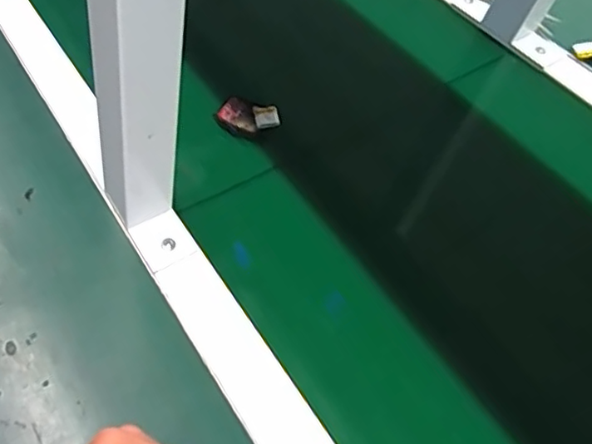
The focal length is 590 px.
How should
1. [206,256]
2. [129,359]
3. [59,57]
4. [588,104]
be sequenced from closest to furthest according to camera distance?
[129,359]
[206,256]
[588,104]
[59,57]

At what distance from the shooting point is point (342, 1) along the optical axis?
0.734 meters

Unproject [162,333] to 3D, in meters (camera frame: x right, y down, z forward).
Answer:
(-0.090, 0.073, 0.395)

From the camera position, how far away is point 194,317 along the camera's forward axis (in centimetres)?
40.9

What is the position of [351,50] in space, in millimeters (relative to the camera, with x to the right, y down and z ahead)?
(70, -224, 764)

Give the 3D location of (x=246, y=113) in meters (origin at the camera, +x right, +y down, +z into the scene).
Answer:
(-0.044, -0.096, 0.515)

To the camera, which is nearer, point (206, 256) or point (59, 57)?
point (206, 256)

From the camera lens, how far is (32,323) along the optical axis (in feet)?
1.249

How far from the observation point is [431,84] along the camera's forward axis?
2.485 feet

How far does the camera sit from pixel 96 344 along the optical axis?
382 mm

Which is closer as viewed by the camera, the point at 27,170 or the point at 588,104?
the point at 27,170

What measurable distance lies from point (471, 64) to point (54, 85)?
3.456 feet

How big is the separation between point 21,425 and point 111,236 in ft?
0.444

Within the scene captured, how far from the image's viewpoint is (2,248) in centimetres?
40.1

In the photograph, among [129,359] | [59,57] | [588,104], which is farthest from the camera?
[59,57]

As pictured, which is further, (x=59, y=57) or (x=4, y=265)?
(x=59, y=57)

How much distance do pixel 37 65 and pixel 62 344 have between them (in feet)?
3.726

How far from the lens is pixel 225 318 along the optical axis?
417 mm

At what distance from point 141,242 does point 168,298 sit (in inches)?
1.83

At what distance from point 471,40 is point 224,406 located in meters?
0.470

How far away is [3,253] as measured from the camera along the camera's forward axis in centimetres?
40.0

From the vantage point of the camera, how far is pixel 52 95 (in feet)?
4.463

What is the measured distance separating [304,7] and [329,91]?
0.378 feet
